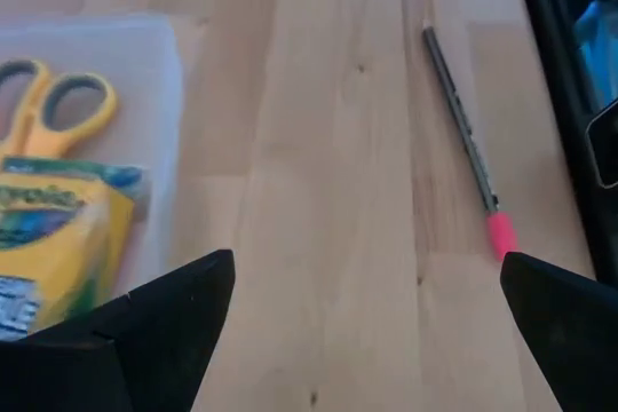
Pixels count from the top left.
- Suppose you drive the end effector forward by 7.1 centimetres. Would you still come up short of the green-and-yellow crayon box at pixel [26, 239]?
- no
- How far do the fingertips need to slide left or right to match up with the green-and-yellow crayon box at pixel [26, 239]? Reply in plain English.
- Estimate: 13.5 centimetres to the left.
